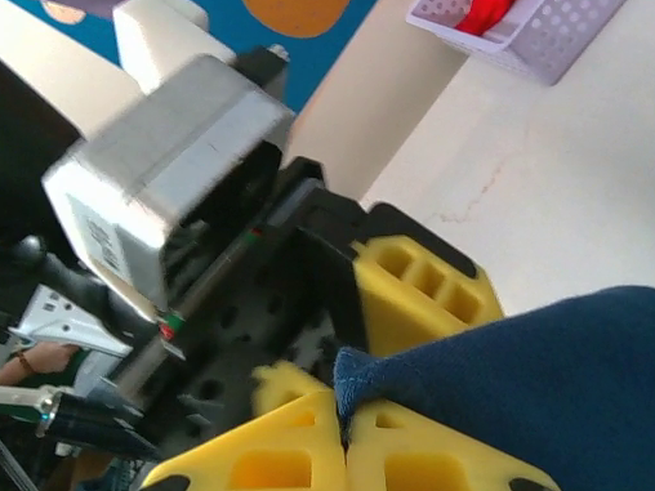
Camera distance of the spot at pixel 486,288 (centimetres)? 15.3 centimetres
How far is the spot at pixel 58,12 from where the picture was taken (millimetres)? 574 millimetres
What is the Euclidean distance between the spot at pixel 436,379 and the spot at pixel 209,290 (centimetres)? 7.5 centimetres
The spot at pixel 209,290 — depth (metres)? 0.143 metres
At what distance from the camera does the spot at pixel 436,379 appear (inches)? 3.5 inches
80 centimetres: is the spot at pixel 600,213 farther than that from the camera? nope
